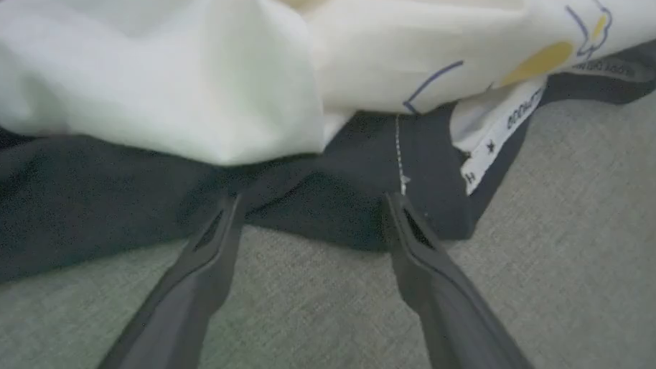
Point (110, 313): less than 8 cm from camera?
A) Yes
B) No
B) No
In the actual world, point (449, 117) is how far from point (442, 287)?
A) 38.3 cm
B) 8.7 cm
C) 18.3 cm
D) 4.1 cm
B) 8.7 cm
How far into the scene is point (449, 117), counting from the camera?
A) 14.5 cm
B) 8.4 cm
A) 14.5 cm
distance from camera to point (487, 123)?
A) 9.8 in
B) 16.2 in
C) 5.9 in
C) 5.9 in
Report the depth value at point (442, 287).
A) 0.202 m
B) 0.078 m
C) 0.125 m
B) 0.078 m
